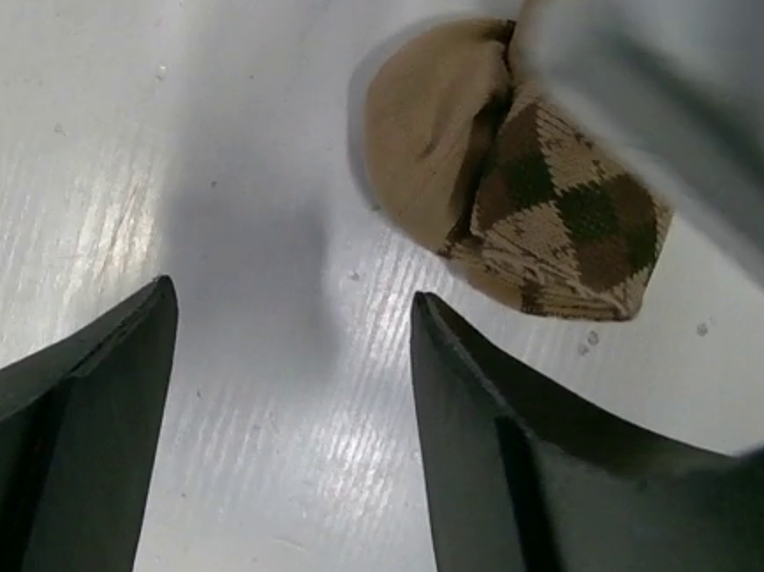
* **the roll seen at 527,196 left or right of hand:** right
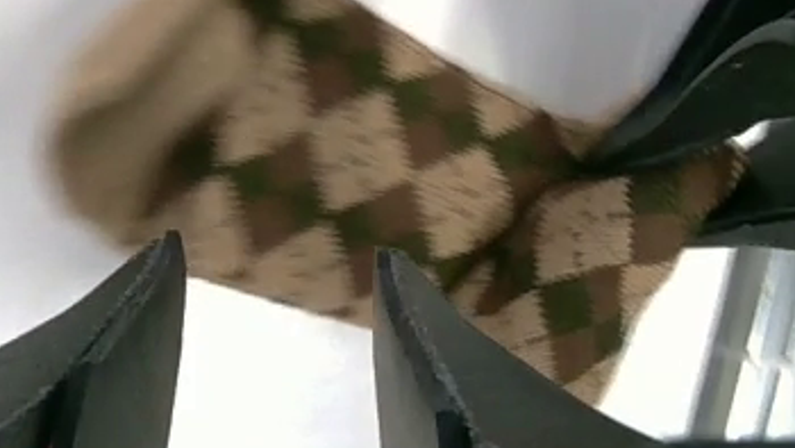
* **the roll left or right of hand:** right
